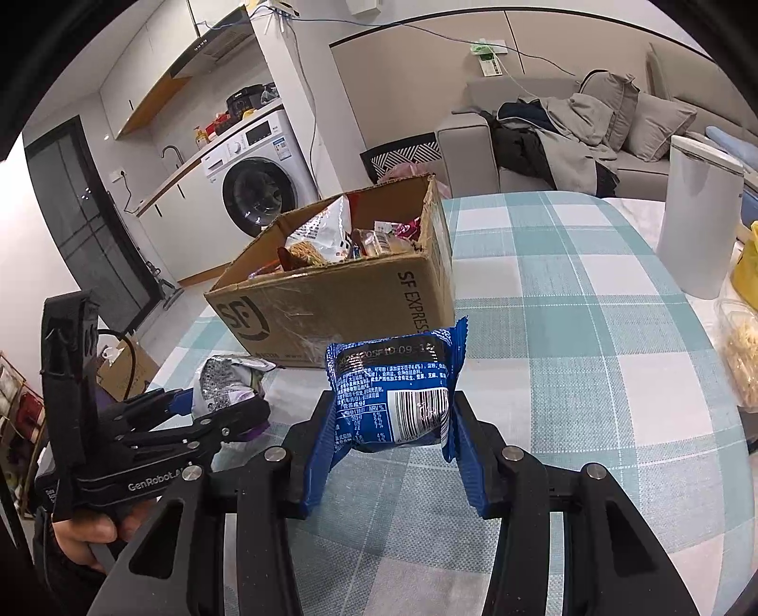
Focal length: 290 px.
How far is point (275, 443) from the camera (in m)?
0.235
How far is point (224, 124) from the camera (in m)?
1.395
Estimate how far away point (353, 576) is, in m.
0.138
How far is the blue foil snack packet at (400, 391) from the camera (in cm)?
11.2
